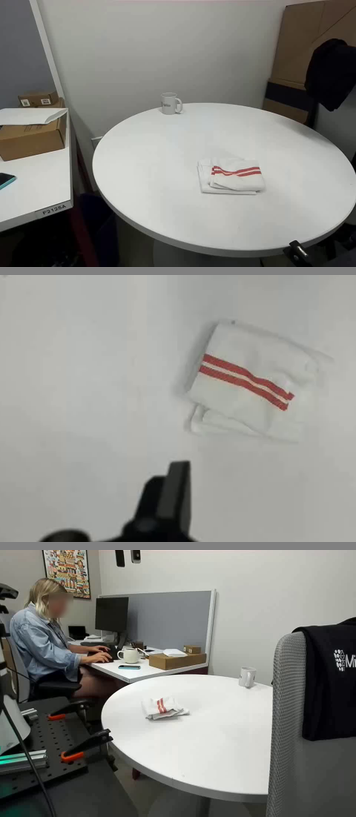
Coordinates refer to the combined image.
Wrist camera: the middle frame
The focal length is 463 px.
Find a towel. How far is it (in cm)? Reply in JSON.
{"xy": [240, 395], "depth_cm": 61.9}
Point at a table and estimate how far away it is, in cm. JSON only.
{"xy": [45, 408], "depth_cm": 64.1}
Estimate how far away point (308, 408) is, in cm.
63.3
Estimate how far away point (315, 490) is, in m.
0.697
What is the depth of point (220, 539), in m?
0.741
